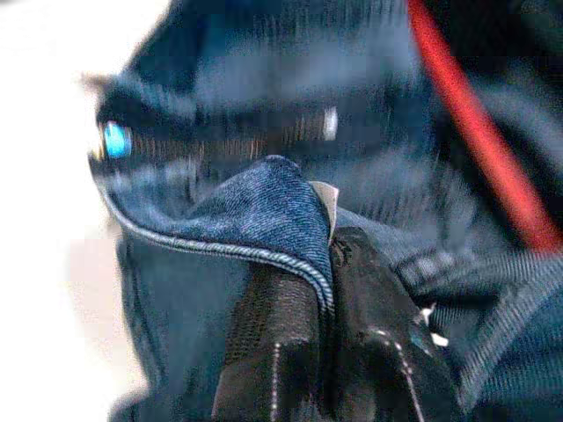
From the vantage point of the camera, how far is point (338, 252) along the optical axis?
2.95 inches

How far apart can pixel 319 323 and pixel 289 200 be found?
0.096 ft

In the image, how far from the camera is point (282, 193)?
8.4 centimetres

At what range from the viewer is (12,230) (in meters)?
0.231

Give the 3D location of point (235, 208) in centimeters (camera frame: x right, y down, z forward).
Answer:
(-1.2, -0.2, 8.8)

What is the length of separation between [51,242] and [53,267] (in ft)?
0.065

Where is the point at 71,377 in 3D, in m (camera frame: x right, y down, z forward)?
(-0.107, 0.079, 0.178)

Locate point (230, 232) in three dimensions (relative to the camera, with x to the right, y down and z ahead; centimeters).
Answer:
(-1.2, 0.3, 7.6)

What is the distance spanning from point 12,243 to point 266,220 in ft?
0.741

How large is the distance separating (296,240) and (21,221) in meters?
0.242

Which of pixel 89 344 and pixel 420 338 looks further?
pixel 89 344

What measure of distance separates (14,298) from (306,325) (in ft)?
0.712

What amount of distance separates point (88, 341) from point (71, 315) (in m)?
0.020

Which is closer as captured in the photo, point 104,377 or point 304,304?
point 304,304

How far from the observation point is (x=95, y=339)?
0.618 feet

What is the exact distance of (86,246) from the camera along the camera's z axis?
0.221 m

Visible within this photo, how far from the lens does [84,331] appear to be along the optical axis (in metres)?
0.191

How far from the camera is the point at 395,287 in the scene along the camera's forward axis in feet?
0.219

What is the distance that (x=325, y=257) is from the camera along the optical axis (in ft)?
0.230

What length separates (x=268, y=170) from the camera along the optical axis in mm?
93

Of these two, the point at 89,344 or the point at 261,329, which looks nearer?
the point at 261,329
